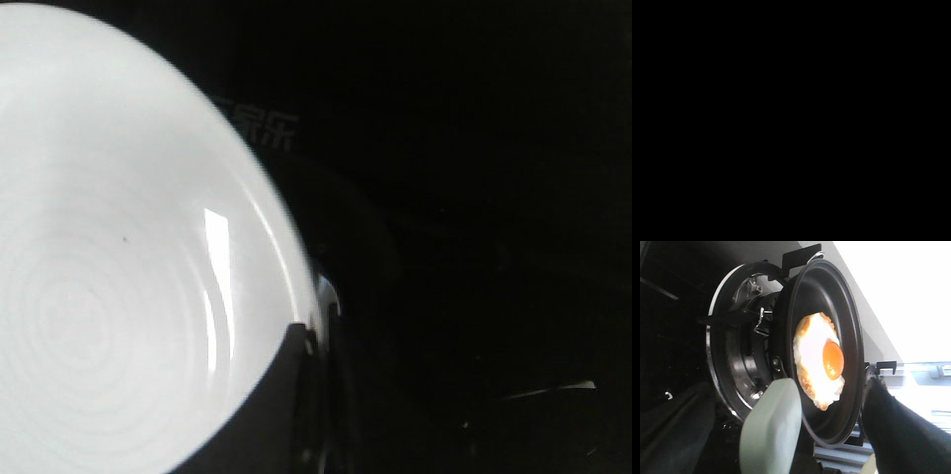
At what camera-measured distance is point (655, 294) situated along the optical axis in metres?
0.177

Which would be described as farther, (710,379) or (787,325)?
(710,379)

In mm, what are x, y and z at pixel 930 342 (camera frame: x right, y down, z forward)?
(508, -59, 947)

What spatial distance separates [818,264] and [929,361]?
1.134 m

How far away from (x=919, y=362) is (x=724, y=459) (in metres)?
1.200

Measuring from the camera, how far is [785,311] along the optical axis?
0.172 meters

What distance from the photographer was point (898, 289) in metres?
0.624

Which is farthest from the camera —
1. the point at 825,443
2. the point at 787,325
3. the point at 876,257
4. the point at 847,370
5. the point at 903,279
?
the point at 903,279

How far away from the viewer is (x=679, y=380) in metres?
0.190

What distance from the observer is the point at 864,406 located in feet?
0.346

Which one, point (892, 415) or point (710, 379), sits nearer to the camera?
point (892, 415)

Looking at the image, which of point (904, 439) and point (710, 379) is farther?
point (710, 379)

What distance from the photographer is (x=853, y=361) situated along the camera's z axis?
30.1 cm

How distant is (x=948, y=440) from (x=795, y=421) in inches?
2.64

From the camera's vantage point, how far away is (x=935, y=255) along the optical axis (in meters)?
0.492

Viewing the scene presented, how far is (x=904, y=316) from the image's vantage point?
768 mm

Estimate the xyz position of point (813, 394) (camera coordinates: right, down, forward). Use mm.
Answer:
(16, 33, 223)

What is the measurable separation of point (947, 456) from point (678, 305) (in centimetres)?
19.2

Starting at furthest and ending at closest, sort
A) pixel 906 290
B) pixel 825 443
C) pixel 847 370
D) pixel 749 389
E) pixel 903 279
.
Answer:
pixel 906 290 → pixel 903 279 → pixel 847 370 → pixel 749 389 → pixel 825 443

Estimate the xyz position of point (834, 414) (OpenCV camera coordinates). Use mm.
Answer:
(41, 60, 268)

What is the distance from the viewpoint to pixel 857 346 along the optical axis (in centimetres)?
30.2

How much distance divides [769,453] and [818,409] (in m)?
0.156

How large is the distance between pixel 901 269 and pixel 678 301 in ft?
1.655
